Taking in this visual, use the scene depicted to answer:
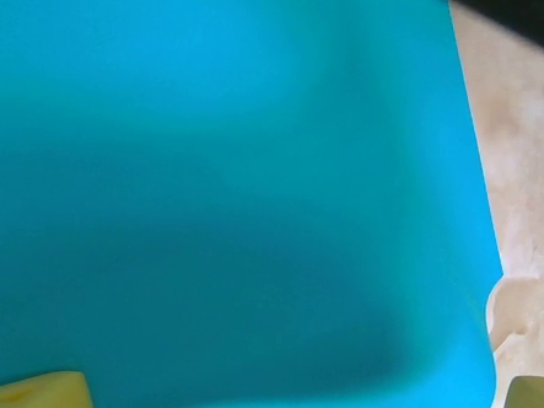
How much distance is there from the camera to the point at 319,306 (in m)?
0.13

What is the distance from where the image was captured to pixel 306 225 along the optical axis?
0.409 feet

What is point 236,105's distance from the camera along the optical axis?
11.3cm

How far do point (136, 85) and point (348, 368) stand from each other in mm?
92

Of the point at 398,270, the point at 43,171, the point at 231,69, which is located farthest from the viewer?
the point at 398,270

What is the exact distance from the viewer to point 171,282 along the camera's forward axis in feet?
0.35

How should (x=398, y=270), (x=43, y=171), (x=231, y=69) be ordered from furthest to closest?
(x=398, y=270) → (x=231, y=69) → (x=43, y=171)

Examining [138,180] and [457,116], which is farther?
[457,116]

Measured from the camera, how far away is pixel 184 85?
4.18 inches

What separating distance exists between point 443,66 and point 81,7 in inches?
4.32

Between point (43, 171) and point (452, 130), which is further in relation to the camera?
point (452, 130)

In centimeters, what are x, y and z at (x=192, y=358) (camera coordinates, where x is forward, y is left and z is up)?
(10.8, 1.8, -3.5)

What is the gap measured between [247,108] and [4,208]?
0.180 feet

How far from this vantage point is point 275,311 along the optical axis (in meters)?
0.12

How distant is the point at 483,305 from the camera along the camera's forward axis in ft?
0.58

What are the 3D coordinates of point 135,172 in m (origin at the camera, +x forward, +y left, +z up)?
(0.101, 0.028, 0.006)

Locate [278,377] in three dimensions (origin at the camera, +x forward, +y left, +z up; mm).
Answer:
(120, -2, -44)

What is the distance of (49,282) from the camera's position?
9.2 cm

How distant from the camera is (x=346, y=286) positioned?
0.13 m

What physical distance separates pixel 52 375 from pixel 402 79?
118mm

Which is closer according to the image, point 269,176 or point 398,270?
point 269,176

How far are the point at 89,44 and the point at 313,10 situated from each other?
0.06 m
